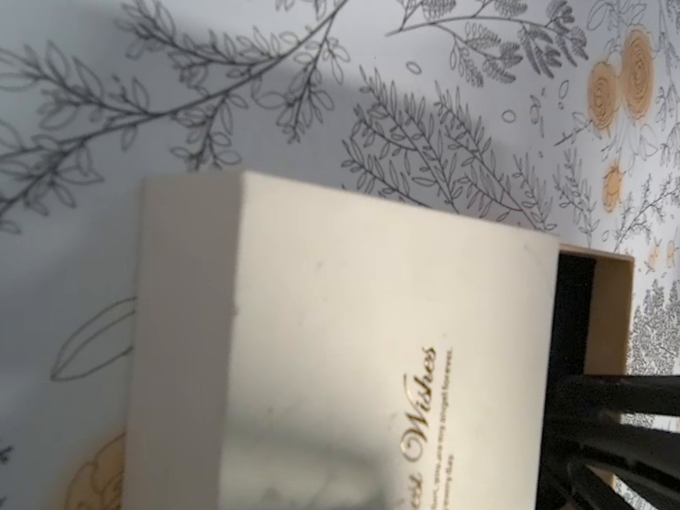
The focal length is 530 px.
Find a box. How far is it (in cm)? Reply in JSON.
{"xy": [347, 322], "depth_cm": 8.3}
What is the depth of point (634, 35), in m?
0.245
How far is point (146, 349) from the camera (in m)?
0.092
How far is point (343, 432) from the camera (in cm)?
8.5
